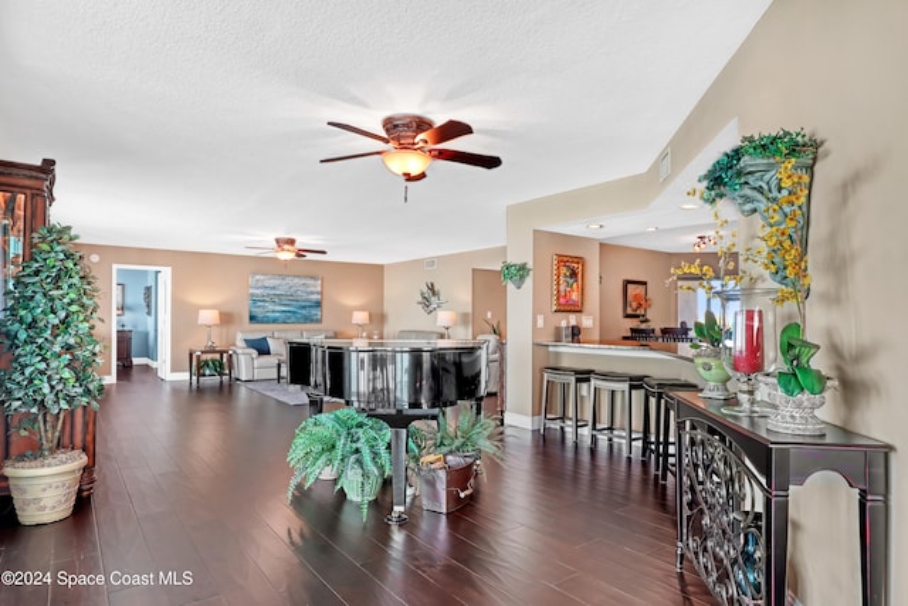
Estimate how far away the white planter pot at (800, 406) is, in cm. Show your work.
Edge pixels: (759, 384), (837, 384)
Real size: about 23.5 cm
Size in pixels = 837 - 759 = 78 px
Focal length: about 530 px
Depth = focal length * real size / size in pixels = 530 * 23.5 / 78 = 159.7 cm
